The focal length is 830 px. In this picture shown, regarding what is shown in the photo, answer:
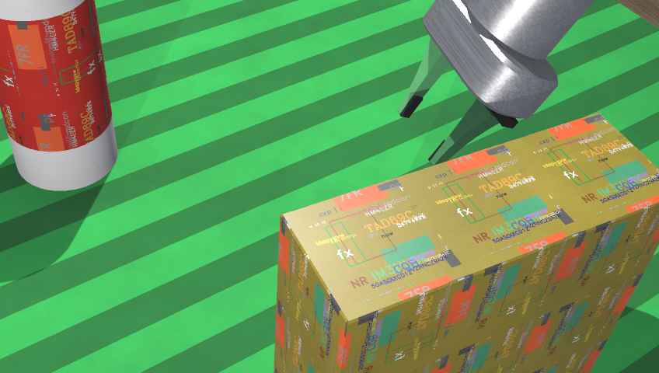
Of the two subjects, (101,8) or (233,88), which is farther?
(101,8)

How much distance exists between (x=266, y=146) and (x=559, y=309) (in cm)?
32.8

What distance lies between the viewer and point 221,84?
2.354 ft

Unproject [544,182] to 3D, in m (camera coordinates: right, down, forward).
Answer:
(0.096, -0.002, 0.370)

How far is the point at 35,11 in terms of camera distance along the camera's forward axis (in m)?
0.507

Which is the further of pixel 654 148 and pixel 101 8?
pixel 101 8

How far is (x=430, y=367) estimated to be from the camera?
371 mm

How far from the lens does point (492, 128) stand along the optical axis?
70.1cm

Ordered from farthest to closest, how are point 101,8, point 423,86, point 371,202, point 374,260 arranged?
point 101,8 → point 423,86 → point 371,202 → point 374,260

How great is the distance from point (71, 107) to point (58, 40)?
0.184 ft

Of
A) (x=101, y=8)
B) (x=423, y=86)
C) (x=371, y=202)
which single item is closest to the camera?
(x=371, y=202)

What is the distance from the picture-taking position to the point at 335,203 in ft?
1.154

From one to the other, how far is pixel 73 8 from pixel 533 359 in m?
0.347

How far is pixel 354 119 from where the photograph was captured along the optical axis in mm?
697

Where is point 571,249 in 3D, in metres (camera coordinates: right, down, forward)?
(0.104, 0.027, 0.356)

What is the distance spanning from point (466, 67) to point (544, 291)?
0.160m

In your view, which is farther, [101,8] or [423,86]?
[101,8]

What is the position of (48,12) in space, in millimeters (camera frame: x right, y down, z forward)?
(-173, -108, 511)

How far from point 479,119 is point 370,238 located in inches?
7.25

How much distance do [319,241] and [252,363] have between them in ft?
0.699

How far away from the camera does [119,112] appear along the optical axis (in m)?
0.683

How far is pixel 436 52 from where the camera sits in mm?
529

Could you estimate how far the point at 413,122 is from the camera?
70.0 cm
